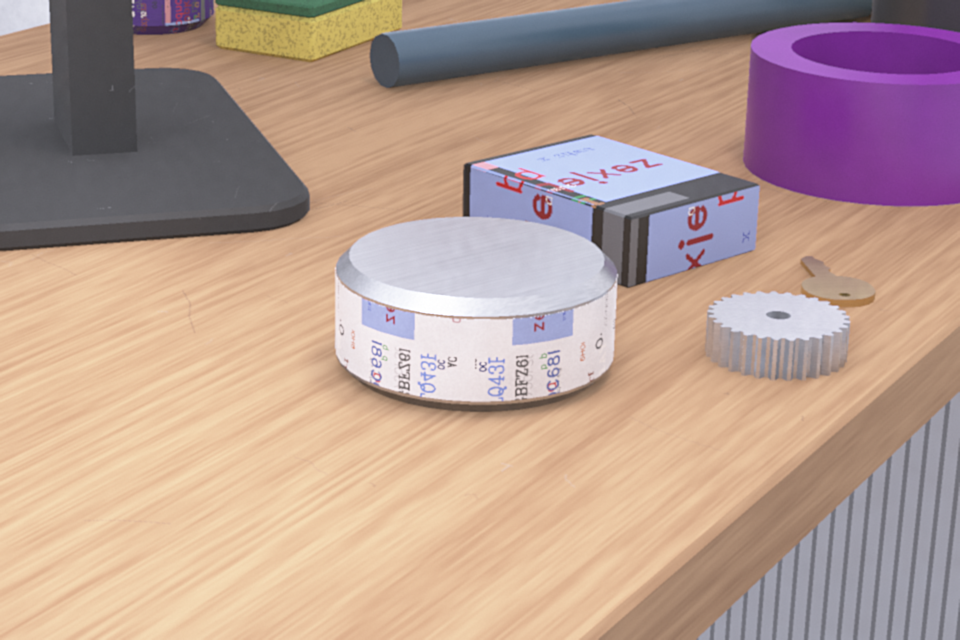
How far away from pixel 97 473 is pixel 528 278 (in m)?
0.138

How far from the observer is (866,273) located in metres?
0.745

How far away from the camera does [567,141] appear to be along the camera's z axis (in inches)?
31.61

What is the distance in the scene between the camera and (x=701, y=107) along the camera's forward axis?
957mm

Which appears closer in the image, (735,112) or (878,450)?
(878,450)

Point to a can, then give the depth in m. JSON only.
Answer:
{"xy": [475, 313], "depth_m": 0.606}

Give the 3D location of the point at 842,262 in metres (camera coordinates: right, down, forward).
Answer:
(0.128, -0.020, 0.756)

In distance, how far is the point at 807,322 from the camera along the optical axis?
658mm

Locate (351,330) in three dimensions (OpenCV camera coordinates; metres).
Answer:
(-0.038, 0.003, 0.629)

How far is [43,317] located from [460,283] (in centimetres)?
15.0

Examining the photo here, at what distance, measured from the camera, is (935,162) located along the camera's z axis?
81.6 cm

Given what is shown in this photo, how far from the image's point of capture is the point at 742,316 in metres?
0.662

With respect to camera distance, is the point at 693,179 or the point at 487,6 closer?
the point at 693,179

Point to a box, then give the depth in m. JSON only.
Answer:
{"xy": [620, 203], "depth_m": 0.730}

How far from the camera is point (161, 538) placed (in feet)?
1.764

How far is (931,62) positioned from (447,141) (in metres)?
0.204

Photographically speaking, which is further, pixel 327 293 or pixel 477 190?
pixel 477 190

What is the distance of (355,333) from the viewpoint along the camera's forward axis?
2.057 ft

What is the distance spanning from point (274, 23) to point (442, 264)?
1.362 ft
